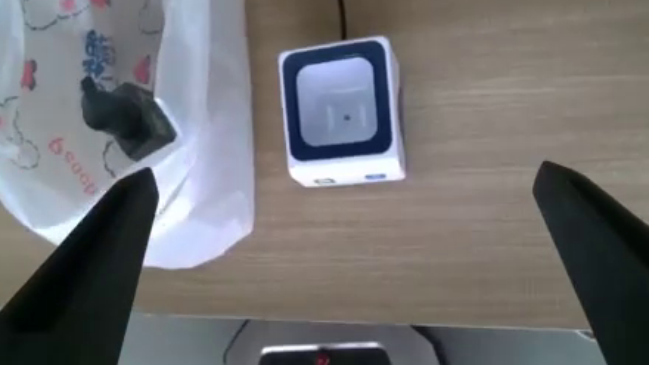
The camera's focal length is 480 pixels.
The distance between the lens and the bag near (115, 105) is 0.36 meters.
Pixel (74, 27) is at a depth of 0.47 meters.
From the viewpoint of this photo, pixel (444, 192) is 0.41 meters away.
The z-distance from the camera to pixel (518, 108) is 0.40 meters.
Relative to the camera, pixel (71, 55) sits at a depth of 0.47 meters.
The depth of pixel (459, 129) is 0.41 meters.
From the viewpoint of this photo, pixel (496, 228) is 0.40 meters away.
